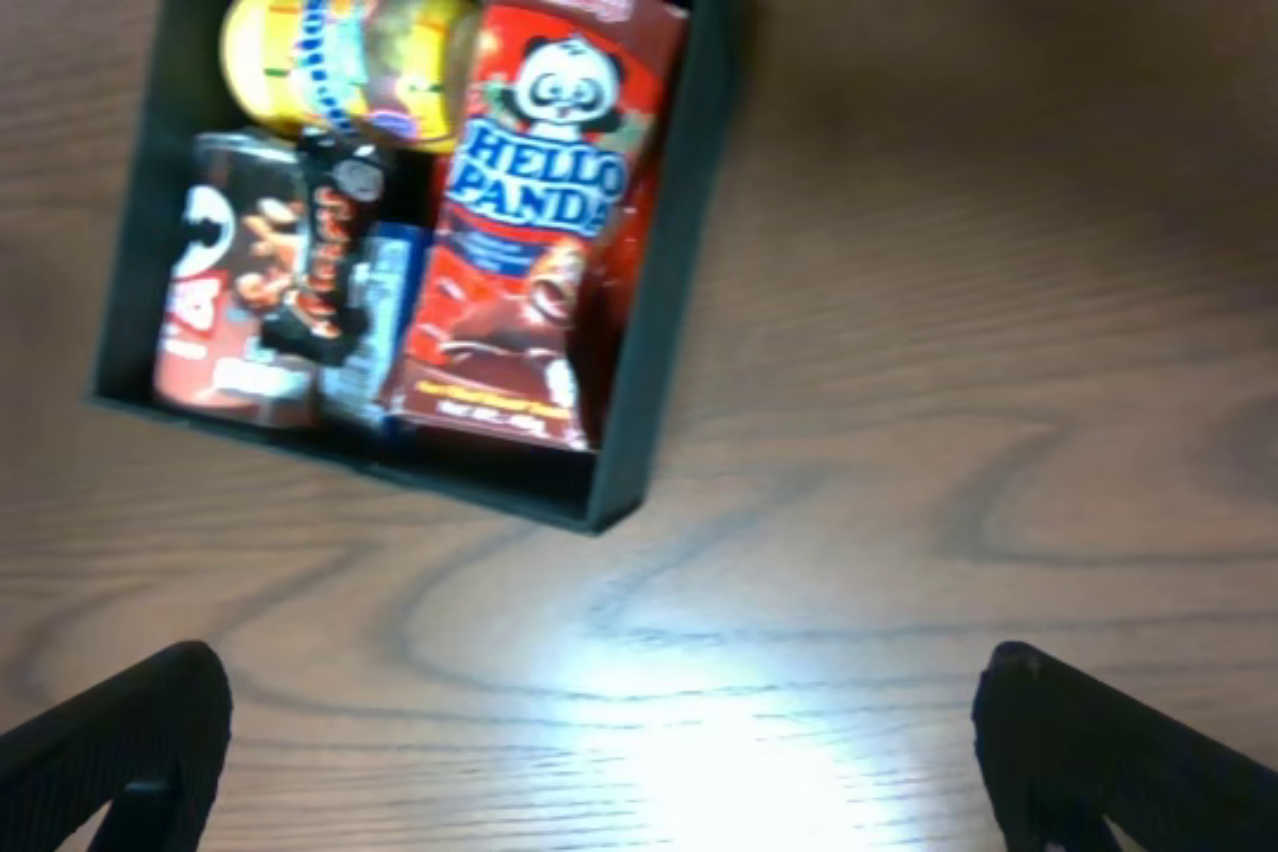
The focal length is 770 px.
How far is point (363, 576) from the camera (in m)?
0.341
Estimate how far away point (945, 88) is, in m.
0.287
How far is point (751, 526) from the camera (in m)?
0.304
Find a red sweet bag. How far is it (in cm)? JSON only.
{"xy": [576, 55], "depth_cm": 22.2}
